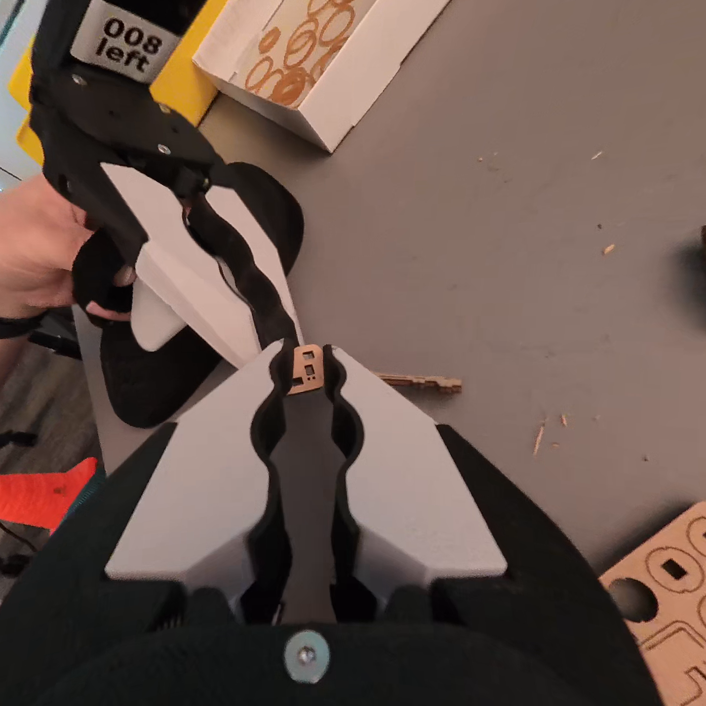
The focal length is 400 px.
Operator: between the point at (3,527) and the point at (100,58) which is further from camera
Format: JSON
Robot: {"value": "point at (3,527)"}
Operator: what depth is the point at (583,276) at
(Unit: cm) Format: JSON
Robot: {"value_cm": 14.8}
Operator: Quick one: how much further out is the point at (250,176) than the point at (133,232)? (Unit: cm) Format: JSON
Robot: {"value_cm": 11.8}
Operator: whats closer to the camera the point at (45,600) or the point at (222,23)
Format: JSON
Robot: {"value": "point at (45,600)"}
Operator: need distance the point at (250,176) to the point at (3,527)
(Unit: cm) Format: JSON
Robot: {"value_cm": 221.9}
